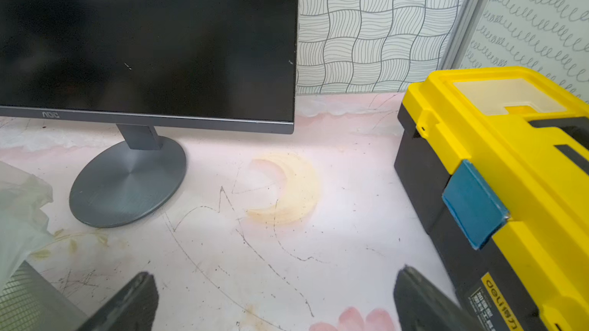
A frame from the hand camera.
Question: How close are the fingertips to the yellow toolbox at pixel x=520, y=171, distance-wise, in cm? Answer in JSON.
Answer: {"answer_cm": 25.6}

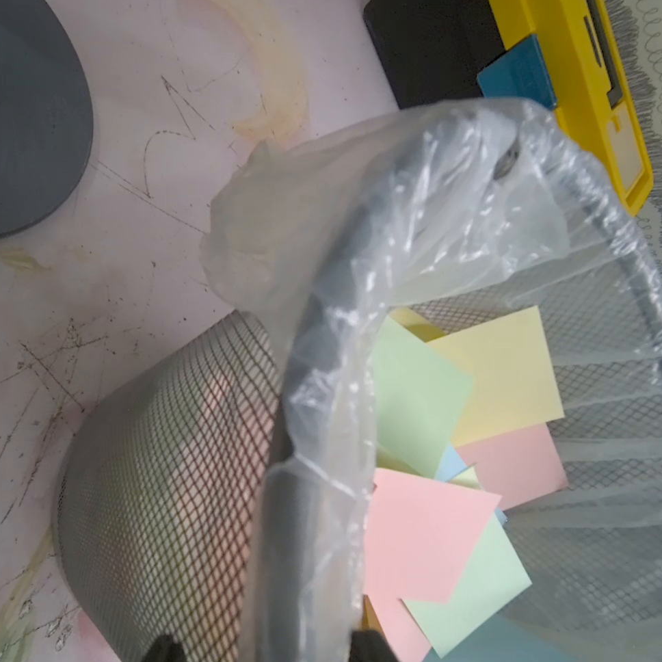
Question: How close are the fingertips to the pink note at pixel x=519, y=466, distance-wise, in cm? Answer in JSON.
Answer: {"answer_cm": 18.9}

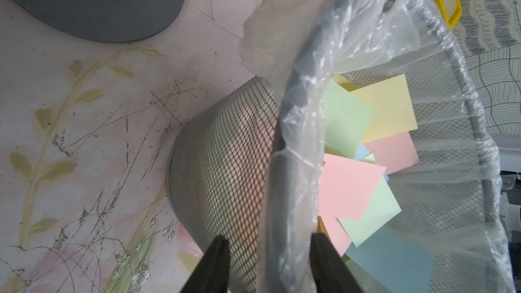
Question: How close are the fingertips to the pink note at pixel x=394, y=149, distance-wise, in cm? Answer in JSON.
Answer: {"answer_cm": 18.3}

